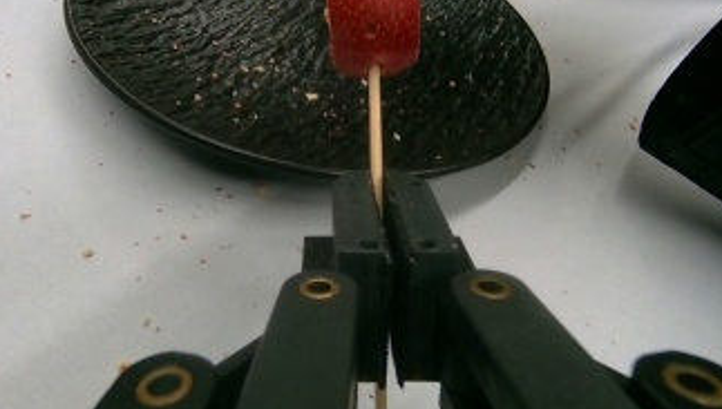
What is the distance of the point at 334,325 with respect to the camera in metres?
0.064

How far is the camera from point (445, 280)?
7.8 centimetres

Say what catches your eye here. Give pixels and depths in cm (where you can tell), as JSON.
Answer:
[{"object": "textured plate", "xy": [188, 27], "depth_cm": 19.7}, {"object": "thin wooden skewer", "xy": [374, 128]}]

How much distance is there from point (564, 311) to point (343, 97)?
0.365 feet

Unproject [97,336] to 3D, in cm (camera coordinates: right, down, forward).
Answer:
(-6.9, 3.4, 12.3)

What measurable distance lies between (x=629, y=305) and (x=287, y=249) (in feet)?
0.390

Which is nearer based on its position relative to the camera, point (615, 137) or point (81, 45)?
point (81, 45)

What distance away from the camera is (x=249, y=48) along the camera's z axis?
0.200 m

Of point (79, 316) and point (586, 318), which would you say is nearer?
point (79, 316)

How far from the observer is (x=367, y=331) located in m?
0.080

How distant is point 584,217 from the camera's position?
0.197m

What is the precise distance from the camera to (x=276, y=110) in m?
0.176

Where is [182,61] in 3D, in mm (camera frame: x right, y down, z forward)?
(-69, -55, 180)

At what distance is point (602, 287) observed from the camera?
0.176 m

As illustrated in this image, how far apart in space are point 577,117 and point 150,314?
0.212 m

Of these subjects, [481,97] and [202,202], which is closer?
[202,202]

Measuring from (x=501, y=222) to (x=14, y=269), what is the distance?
15.9cm

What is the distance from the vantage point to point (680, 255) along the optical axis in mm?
196
